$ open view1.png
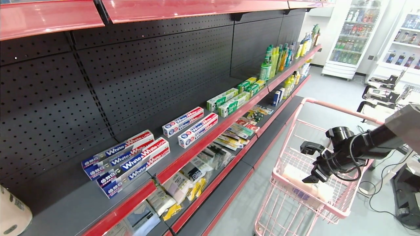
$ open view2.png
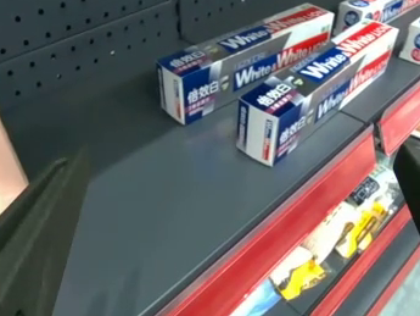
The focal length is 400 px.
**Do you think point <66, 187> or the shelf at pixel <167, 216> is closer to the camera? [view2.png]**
Point <66, 187>

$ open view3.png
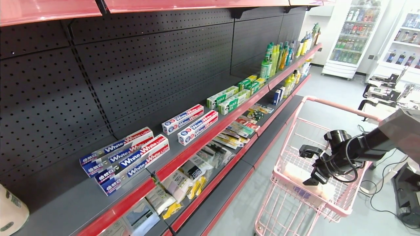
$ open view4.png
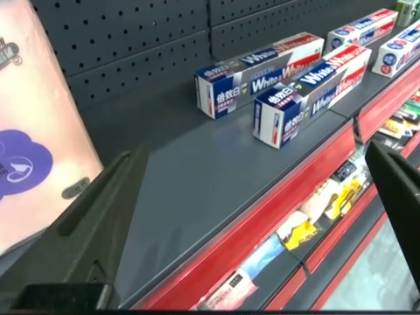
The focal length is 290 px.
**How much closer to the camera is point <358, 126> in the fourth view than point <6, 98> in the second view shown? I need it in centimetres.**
6.4 cm

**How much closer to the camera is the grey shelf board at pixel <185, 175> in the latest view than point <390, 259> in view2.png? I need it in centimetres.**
83.7 cm

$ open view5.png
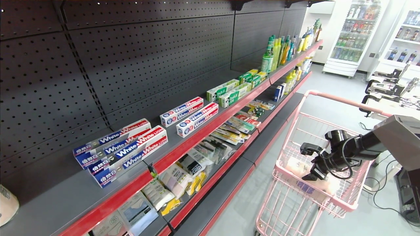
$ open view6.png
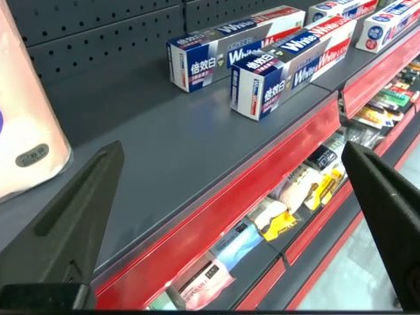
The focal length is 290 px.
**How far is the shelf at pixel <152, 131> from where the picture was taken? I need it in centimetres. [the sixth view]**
32.2 cm

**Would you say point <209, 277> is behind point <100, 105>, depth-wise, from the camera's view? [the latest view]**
Yes

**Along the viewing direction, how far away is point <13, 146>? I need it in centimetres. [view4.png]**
23.7 cm

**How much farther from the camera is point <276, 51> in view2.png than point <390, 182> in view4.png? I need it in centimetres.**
34.9 cm

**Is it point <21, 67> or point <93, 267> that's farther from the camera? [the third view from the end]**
Point <21, 67>

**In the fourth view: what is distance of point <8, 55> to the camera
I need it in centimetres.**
20.9 cm

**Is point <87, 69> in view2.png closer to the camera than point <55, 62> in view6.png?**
No

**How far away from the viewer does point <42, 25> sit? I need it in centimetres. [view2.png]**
45.0 cm

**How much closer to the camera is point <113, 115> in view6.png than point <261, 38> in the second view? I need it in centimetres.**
8.2 cm

